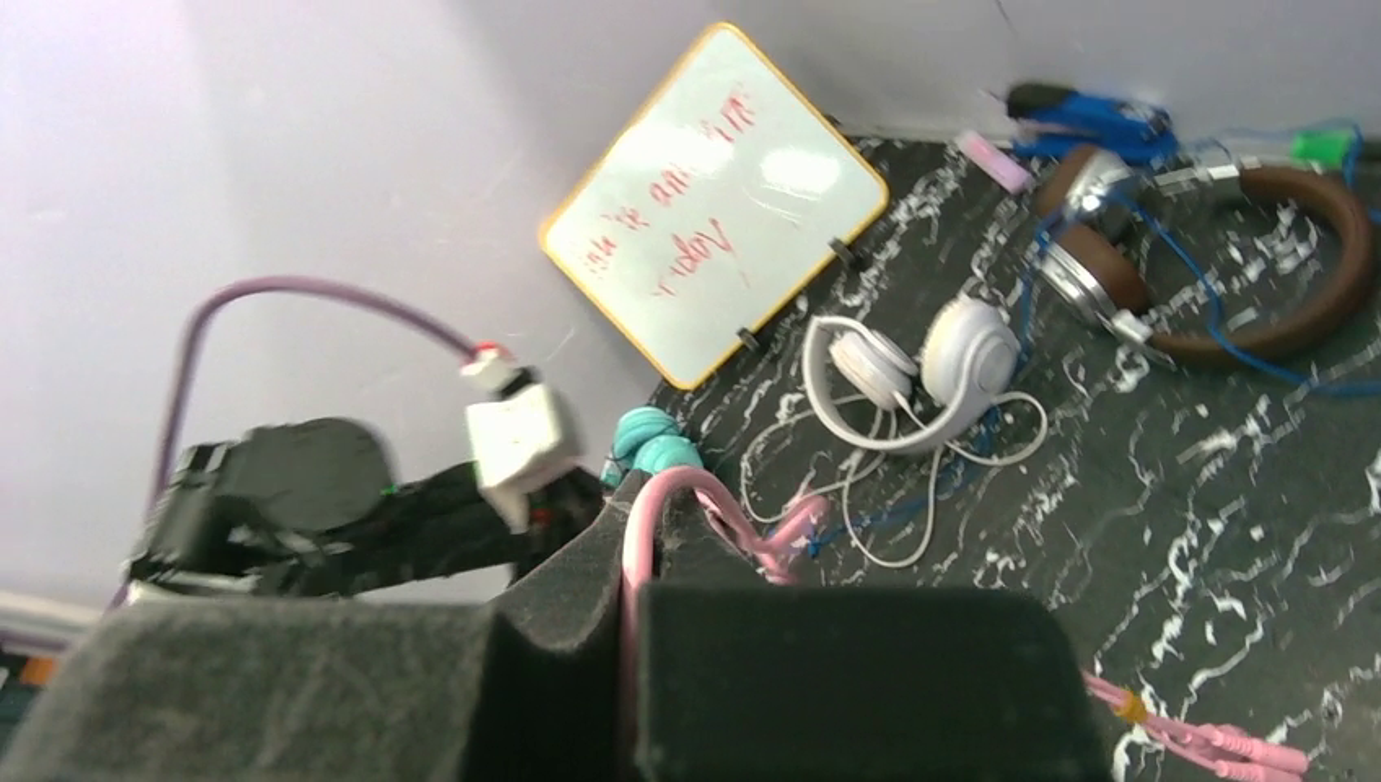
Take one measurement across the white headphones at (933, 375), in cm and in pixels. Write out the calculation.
Actual span ≈ 19.3 cm
Endpoints: (807, 394), (1015, 363)
Apparent span = √((1015 − 807)² + (394 − 363)²) = 210 px
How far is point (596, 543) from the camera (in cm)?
10.0
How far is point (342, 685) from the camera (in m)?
0.031
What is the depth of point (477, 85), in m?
0.807
